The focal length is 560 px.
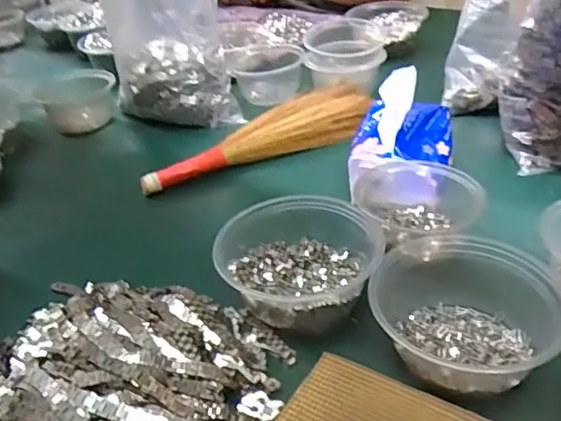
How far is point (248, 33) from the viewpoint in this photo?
98.7 cm

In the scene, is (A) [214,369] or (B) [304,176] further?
(B) [304,176]

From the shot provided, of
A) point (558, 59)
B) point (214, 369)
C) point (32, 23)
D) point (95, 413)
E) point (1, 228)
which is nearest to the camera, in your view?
point (95, 413)

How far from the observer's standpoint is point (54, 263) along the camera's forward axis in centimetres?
64.6

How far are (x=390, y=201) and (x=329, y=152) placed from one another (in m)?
0.156

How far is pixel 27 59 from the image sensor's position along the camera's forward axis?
3.437 ft

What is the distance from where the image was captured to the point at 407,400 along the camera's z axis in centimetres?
38.4

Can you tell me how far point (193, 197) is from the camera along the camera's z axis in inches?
26.46

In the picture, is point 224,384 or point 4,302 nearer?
point 224,384

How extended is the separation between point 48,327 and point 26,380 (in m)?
0.043

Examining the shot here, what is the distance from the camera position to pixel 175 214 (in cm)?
66.6

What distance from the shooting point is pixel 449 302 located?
1.517 ft

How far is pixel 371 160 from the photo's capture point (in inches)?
22.48

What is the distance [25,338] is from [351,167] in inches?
13.30

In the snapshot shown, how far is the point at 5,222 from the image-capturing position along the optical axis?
2.126 feet

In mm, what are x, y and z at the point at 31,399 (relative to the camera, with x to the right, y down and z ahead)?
(-158, 120, 359)

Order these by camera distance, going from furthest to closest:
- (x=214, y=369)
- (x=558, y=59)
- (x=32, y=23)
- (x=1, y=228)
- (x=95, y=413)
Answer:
(x=32, y=23)
(x=1, y=228)
(x=558, y=59)
(x=214, y=369)
(x=95, y=413)

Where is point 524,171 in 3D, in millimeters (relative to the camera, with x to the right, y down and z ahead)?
(270, -43, 617)

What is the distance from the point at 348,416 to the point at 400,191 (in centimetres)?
25.5

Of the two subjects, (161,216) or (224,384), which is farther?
(161,216)

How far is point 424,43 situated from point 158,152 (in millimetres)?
459

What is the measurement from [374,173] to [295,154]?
0.604ft

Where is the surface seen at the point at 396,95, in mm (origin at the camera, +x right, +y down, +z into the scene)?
(123, -122, 593)
